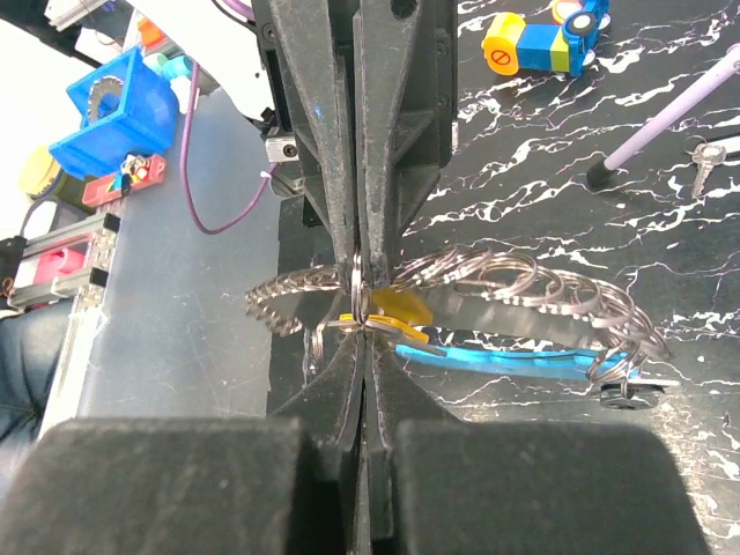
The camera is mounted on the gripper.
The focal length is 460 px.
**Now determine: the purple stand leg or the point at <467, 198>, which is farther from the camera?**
the point at <467, 198>

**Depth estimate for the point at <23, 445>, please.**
about 78.1 cm

